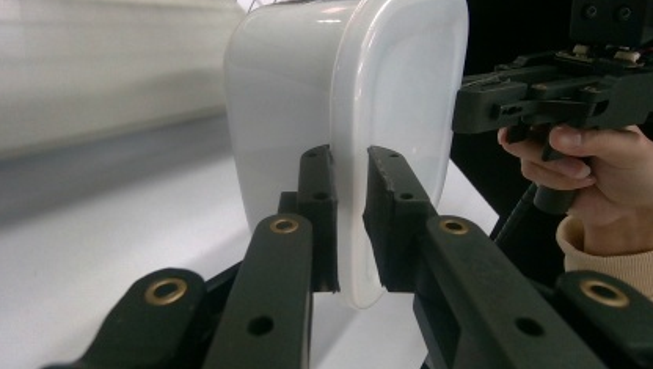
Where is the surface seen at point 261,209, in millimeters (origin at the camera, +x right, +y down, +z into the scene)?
(-34, 13, 178)

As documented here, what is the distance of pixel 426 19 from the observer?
0.145 m

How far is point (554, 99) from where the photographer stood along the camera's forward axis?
176mm

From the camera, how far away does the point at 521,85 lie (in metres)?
0.183

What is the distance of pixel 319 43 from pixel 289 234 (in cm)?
8.0

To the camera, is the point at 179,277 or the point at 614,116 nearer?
the point at 179,277

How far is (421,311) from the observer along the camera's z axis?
0.080 meters

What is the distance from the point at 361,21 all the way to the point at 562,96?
0.426ft

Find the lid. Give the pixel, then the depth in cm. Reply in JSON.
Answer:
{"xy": [350, 223], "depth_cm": 12.4}

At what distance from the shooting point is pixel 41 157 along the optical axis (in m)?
0.219

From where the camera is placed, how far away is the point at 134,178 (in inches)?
9.81

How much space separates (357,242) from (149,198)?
18.4cm

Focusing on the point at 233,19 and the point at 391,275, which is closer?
the point at 391,275

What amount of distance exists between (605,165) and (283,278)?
0.785ft

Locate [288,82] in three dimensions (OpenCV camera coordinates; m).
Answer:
(-0.015, -0.040, 0.132)

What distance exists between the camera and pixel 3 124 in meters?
0.208

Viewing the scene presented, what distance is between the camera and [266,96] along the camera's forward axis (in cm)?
14.4

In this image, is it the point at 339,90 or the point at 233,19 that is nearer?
the point at 339,90
